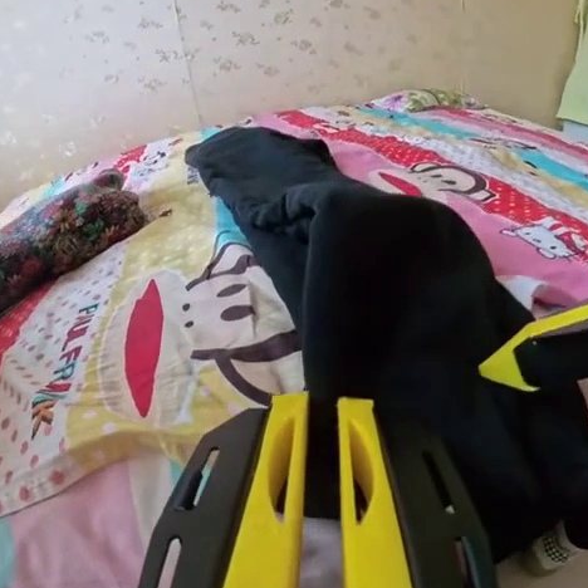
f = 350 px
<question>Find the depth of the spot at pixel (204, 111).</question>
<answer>1566mm</answer>
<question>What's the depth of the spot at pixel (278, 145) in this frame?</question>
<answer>645mm</answer>
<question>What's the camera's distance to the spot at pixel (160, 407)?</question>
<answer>200mm</answer>
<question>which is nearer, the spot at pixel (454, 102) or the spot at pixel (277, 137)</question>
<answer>the spot at pixel (277, 137)</answer>
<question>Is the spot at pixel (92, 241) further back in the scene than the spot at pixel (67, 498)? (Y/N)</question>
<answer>Y</answer>
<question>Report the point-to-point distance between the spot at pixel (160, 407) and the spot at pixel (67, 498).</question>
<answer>81mm</answer>
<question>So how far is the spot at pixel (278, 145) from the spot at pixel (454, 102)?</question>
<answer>1330mm</answer>
